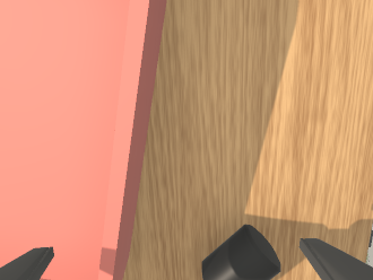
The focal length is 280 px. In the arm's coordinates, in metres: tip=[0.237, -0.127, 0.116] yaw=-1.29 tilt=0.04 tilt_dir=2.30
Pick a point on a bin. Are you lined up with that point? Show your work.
Bin: pixel (18, 86)
Where the gripper would land: (180, 176)
Offset right in the image ≈ -0.086 m
Offset up in the image ≈ 0.056 m
Image right, in the arm's axes = (cos(yaw), sin(yaw)) = (cos(-1.29), sin(-1.29)) = (0.277, -0.961)
Image up, in the arm's axes = (-sin(yaw), cos(yaw)) = (0.961, 0.277)
Move = offset right × image right + offset up × image up = -0.086 × (0.277, -0.961) + 0.056 × (0.961, 0.277) = (0.030, 0.098) m
Goal = tip + move = (0.237, -0.127) + (0.030, 0.098) = (0.267, -0.029) m
Distance to move = √(0.030² + 0.098²) = 0.102 m
Lined up (within 0.02 m)? 0.102 ≥ 0.02, so no
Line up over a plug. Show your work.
Plug: pixel (237, 270)
Where the gripper would land: (180, 176)
Offset right in the image ≈ 0.030 m
Offset up in the image ≈ -0.042 m
Image right, in the arm's axes = (cos(yaw), sin(yaw)) = (cos(-1.29), sin(-1.29)) = (0.277, -0.961)
Image up, in the arm's axes = (-sin(yaw), cos(yaw)) = (0.961, 0.277)
Move = offset right × image right + offset up × image up = 0.030 × (0.277, -0.961) + (-0.042) × (0.961, 0.277) = (-0.032, -0.040) m
Goal = tip + move = (0.237, -0.127) + (-0.032, -0.040) = (0.205, -0.167) m
Distance to move = √((-0.032)² + (-0.040)²) = 0.051 m
Lined up before moving (within 0.02 m)? 0.051 ≥ 0.02, so no
